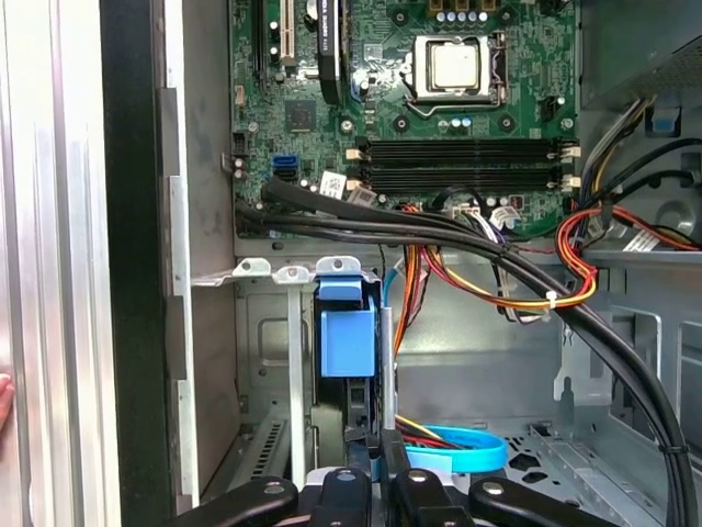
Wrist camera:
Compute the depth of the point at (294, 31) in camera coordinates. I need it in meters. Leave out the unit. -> 0.295
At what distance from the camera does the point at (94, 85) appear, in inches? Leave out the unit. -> 12.6
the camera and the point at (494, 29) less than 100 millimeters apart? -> No.
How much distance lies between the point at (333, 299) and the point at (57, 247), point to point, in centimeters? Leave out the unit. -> 26.8
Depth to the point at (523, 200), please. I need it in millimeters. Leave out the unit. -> 308
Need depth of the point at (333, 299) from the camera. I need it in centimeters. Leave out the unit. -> 16.9
